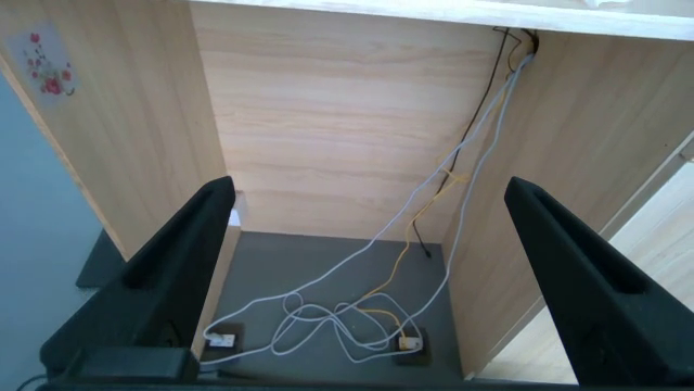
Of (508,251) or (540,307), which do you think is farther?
(508,251)

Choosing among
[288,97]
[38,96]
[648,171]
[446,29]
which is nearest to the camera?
[38,96]

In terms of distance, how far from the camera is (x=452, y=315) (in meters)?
1.132

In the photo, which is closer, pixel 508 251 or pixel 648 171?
pixel 648 171

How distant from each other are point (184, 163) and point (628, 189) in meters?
0.796

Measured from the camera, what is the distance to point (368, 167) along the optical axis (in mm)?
1055

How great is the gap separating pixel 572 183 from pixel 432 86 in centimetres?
39.0

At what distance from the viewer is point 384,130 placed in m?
0.965

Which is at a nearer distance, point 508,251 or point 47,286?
point 508,251

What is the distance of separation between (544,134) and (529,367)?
1.837 ft

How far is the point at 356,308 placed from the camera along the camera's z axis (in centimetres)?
112.2

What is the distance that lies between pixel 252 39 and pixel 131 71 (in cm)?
29.7

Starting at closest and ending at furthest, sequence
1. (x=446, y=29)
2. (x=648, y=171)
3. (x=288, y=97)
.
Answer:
(x=648, y=171)
(x=446, y=29)
(x=288, y=97)

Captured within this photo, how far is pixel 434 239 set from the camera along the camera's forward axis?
127.8cm

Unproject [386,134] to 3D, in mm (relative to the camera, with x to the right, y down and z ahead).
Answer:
(102, -196, 971)

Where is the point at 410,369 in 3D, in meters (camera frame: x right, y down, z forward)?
(0.174, 0.447, 1.032)

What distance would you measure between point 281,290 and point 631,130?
94.5 cm

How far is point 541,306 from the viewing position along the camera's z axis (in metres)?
0.697

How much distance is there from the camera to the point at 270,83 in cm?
87.5

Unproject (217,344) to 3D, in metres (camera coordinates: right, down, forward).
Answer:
(-0.360, 0.375, 1.021)

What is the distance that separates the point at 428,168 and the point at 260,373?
72.8cm

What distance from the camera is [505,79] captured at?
0.834 meters

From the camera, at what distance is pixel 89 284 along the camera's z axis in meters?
1.141
